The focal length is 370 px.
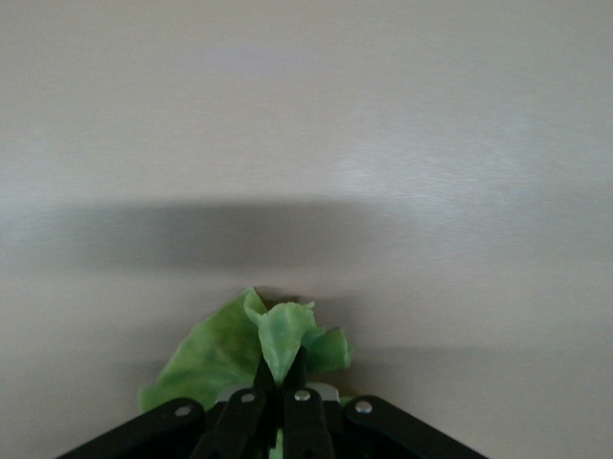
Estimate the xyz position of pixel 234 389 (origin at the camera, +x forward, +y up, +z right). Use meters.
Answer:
(0.132, -0.057, -0.027)

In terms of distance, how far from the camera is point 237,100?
0.150 metres

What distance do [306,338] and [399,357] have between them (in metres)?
0.040

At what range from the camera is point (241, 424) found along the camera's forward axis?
0.101m

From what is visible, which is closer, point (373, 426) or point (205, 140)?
point (373, 426)

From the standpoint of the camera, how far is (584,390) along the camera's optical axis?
0.150m

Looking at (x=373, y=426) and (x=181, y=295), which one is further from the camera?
(x=181, y=295)

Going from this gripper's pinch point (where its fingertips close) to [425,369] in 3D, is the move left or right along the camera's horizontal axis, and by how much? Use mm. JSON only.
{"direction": "right", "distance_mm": 59}

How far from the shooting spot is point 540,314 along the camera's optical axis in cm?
15.0

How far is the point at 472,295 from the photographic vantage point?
15.0 centimetres

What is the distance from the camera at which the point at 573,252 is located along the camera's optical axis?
0.148m

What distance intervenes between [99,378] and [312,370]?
93mm

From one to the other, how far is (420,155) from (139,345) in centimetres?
14.2

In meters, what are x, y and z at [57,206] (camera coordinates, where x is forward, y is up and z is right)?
(0.156, 0.011, -0.107)

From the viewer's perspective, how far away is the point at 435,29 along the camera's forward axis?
145 millimetres

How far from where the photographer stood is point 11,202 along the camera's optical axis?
0.157 metres

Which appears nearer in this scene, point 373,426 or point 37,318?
point 373,426

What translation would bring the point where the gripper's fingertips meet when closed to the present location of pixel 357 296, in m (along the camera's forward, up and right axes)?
(-0.011, 0.033, 0.031)

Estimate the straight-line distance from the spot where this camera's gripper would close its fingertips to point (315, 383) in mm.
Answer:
28

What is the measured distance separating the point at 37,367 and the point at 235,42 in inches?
6.42

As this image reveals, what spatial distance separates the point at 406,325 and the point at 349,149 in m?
0.076

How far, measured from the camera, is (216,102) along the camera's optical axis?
0.495ft

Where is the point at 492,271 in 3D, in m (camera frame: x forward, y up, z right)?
(0.149, -0.016, 0.075)

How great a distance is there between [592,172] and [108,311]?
0.678 ft

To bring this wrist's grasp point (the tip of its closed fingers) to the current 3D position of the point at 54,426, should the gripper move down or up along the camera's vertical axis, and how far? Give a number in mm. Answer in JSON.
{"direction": "down", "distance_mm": 26}
